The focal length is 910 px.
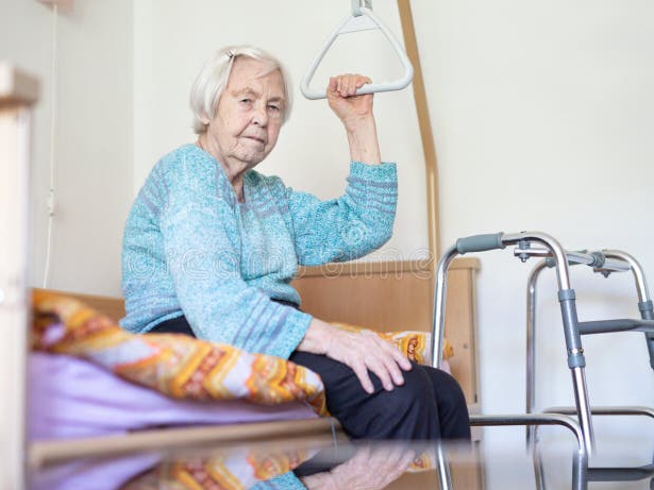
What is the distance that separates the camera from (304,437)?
1.31 meters

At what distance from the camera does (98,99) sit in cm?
258

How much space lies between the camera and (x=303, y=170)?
2579 mm

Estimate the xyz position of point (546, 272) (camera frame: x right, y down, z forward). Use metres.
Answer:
(0.57, 0.07, 2.41)

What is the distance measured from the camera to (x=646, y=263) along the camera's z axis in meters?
2.29

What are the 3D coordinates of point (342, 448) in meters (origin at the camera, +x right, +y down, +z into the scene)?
(0.02, 0.28, 1.28)

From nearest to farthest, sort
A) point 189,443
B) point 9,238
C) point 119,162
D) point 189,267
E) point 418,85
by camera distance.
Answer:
1. point 9,238
2. point 189,443
3. point 189,267
4. point 418,85
5. point 119,162

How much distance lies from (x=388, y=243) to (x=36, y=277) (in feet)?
3.04

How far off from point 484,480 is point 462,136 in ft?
5.54

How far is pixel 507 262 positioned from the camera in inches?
95.1

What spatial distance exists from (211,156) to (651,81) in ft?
4.30

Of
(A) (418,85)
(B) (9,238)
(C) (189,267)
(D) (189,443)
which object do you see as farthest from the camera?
(A) (418,85)

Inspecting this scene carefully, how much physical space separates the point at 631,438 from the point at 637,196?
605 mm

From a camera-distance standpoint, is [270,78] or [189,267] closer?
[189,267]

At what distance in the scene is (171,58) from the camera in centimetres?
277

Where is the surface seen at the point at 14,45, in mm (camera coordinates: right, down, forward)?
(-780, -499, 2246)

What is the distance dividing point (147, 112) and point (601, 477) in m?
2.04

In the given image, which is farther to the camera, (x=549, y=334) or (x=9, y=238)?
(x=549, y=334)

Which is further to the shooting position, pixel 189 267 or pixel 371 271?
pixel 371 271

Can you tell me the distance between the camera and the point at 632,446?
2118 mm

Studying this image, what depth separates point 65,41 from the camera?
8.01 ft

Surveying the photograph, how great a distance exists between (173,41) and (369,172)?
1196 millimetres

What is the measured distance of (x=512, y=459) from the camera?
1.32 m
